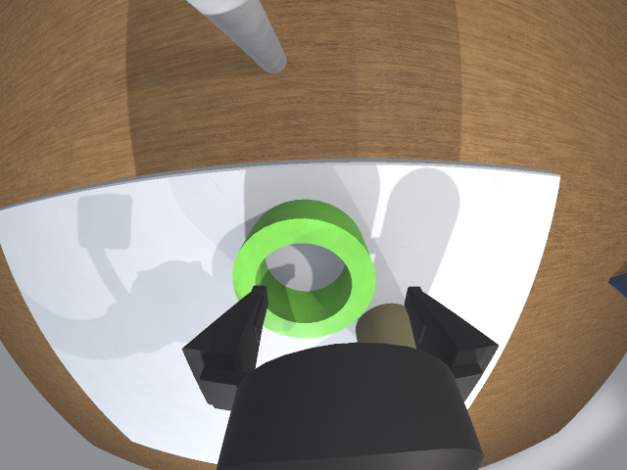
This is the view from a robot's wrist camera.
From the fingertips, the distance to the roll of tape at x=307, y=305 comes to 11.6 cm.
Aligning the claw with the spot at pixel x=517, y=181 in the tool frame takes 19.2 cm right and 4.7 cm up.
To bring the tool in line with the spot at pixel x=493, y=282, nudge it right.
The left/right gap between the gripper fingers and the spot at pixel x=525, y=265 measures 24.1 cm right.
